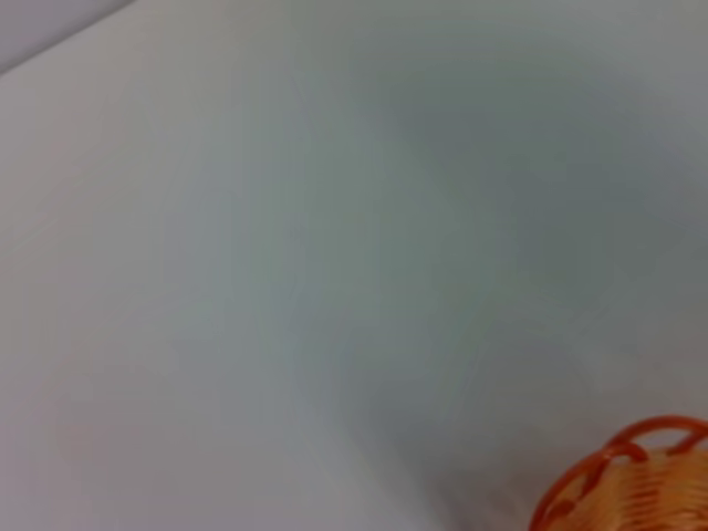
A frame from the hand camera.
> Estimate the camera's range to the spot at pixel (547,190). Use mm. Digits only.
266
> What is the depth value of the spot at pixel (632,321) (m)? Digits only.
0.245
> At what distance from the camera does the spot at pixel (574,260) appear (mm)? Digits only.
254
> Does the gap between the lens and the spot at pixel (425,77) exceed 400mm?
No
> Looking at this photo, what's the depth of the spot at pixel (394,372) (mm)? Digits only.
236
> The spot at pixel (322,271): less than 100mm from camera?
No
